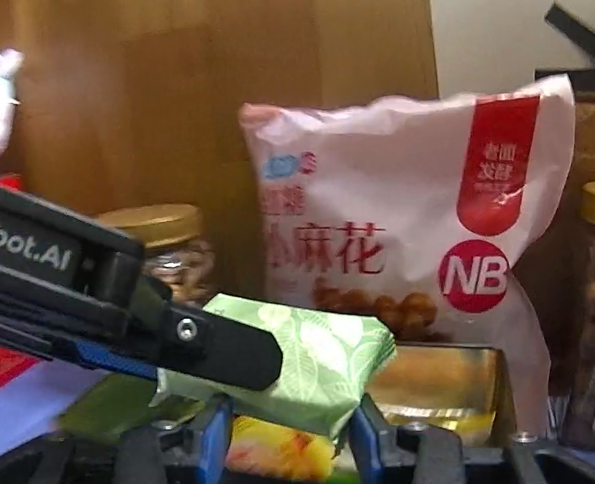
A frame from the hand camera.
Can you tell how far point (308, 374) is from the camera? Round it.
Answer: around 13 cm
How far from the camera would you say point (517, 120) is? Round it.
Answer: around 28 cm
Can you see a pink snack bag?
Answer: yes
